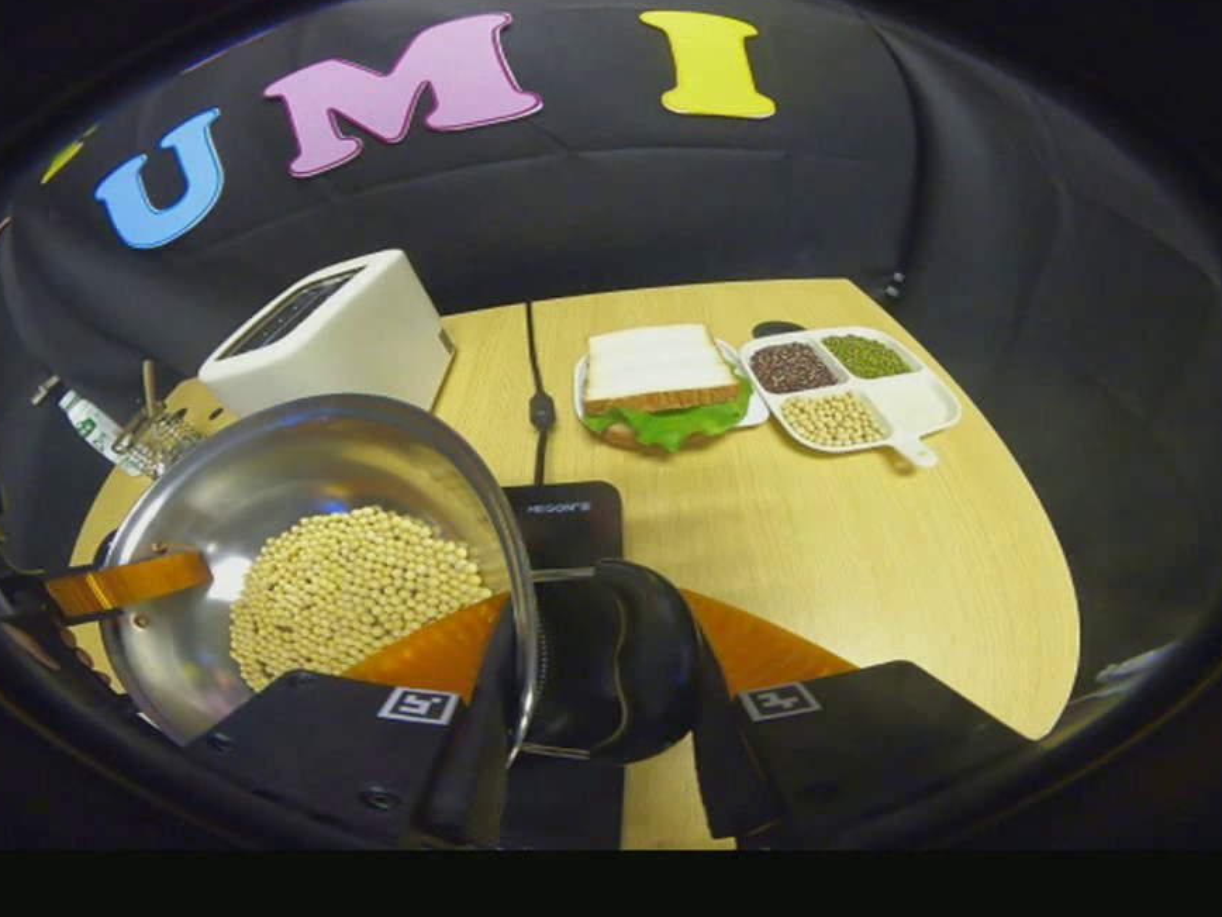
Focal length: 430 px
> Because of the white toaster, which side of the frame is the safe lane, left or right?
right
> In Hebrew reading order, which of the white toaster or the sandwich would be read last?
the white toaster
